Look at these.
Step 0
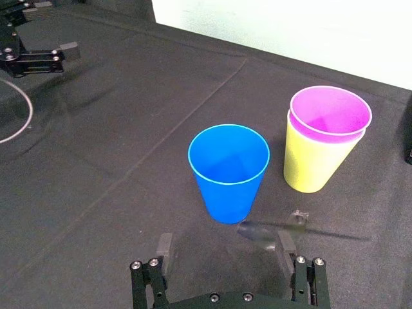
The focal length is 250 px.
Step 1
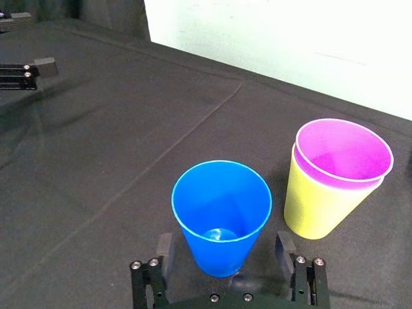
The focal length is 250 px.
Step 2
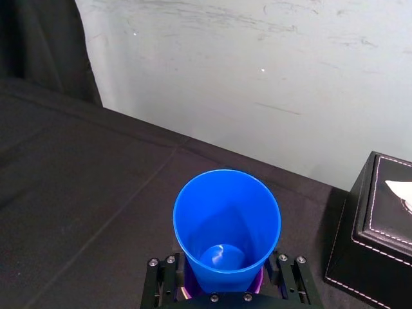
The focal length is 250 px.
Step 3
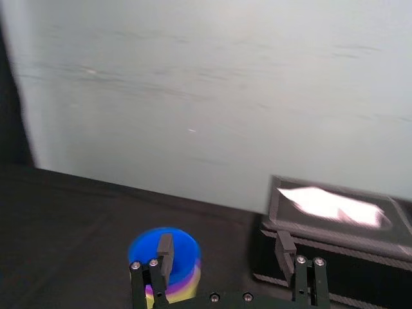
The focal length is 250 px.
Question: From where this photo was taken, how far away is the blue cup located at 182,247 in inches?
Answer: 10.2 inches

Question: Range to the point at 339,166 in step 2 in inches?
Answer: 25.2 inches

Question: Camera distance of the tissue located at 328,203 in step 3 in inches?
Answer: 12.8 inches

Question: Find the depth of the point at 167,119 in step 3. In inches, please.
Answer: 28.9 inches

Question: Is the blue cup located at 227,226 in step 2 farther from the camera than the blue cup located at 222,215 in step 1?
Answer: no

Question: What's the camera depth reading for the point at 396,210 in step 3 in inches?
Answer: 12.8 inches

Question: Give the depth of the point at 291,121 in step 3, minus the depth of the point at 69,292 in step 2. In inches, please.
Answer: 14.4 inches

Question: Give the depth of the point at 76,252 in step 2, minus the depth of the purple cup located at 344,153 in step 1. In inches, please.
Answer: 3.6 inches

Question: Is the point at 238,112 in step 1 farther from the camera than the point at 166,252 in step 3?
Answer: yes

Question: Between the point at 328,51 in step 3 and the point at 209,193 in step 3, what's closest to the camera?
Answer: the point at 328,51 in step 3

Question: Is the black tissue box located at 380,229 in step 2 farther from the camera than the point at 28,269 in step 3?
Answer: no

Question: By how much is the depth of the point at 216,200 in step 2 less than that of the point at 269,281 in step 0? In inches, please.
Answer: 1.4 inches

